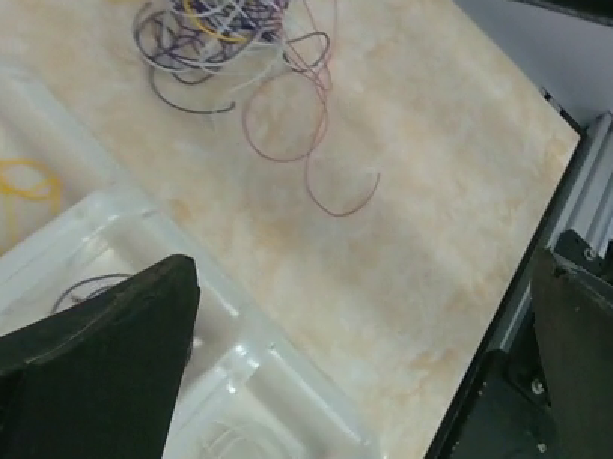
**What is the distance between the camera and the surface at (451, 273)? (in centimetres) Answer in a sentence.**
The surface at (451, 273) lies at roughly 54.8 cm from the camera.

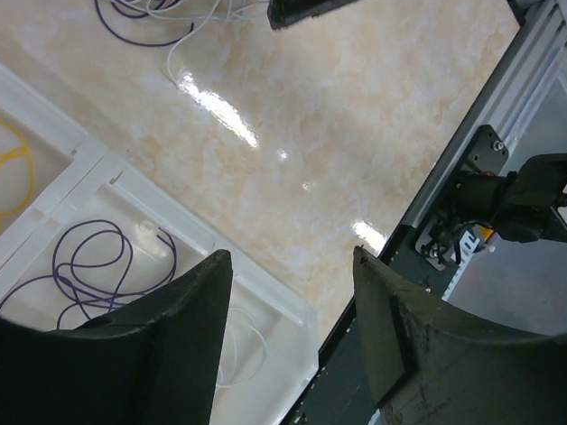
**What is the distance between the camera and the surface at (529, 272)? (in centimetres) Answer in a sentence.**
The surface at (529, 272) lies at roughly 56.7 cm from the camera.

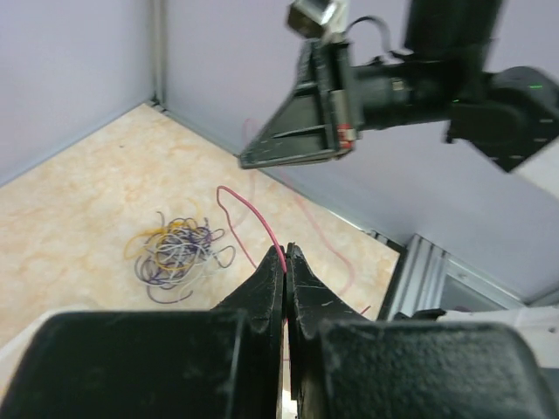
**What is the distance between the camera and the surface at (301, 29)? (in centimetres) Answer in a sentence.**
The surface at (301, 29) lies at roughly 33.0 cm from the camera.

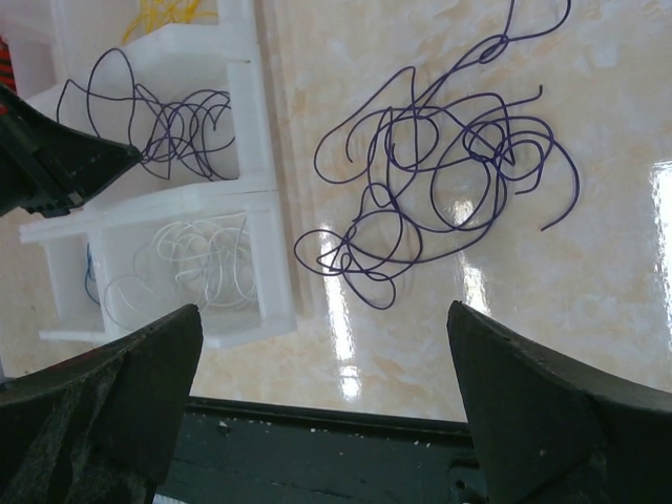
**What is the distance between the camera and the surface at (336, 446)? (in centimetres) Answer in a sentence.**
The surface at (336, 446) lies at roughly 37.8 cm from the camera.

